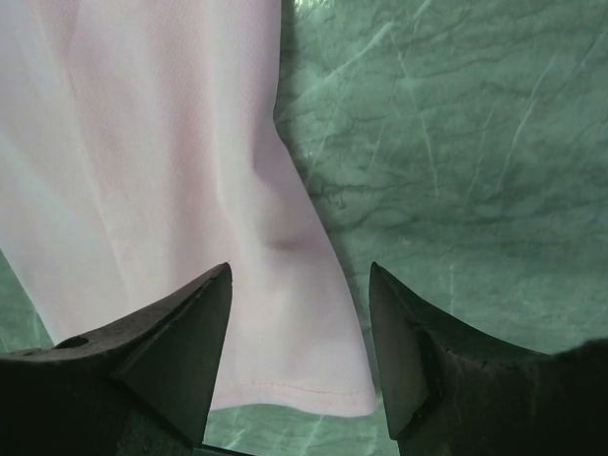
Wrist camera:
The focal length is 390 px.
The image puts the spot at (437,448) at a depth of 7cm.
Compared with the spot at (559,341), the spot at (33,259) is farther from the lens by 8cm.
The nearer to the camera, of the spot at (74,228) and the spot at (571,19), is the spot at (571,19).
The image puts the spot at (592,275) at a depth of 15cm.
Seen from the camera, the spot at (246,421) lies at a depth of 26cm.
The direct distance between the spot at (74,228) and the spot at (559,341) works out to 26cm.
